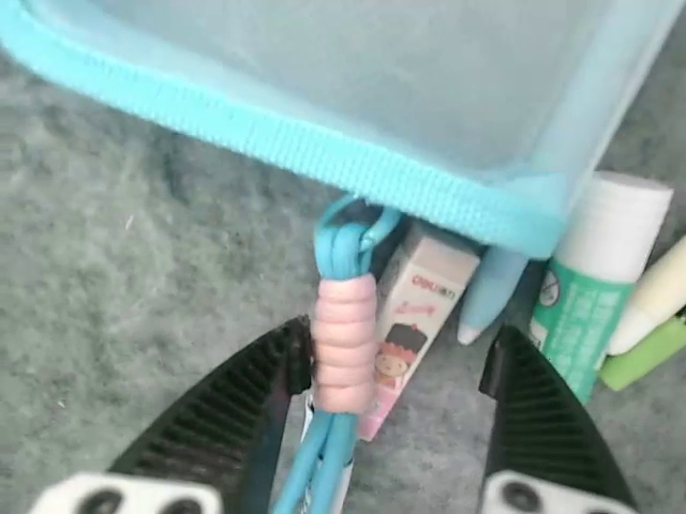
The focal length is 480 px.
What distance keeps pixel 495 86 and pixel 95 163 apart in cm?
10.9

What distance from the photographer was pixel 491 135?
0.132m

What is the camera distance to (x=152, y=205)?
0.135 metres

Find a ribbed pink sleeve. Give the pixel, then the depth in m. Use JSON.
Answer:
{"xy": [343, 333], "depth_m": 0.118}

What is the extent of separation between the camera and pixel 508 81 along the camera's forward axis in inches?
5.04

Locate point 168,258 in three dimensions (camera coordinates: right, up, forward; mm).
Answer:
(-53, 0, 139)

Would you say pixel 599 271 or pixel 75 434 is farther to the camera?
pixel 75 434

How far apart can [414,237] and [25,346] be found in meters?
0.122

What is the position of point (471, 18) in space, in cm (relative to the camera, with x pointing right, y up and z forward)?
(3.0, 6.1, 12.4)

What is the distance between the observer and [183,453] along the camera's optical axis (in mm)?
84

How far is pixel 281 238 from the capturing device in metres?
0.139

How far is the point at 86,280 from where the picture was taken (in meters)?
0.140

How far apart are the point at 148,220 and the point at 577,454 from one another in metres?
0.118

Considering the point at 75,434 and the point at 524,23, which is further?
the point at 75,434

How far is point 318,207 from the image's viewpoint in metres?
0.136

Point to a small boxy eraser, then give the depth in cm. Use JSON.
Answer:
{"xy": [413, 311], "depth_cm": 13.0}

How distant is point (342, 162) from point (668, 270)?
0.313 ft

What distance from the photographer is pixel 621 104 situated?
12.8 cm

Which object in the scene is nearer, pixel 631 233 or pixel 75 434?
pixel 631 233
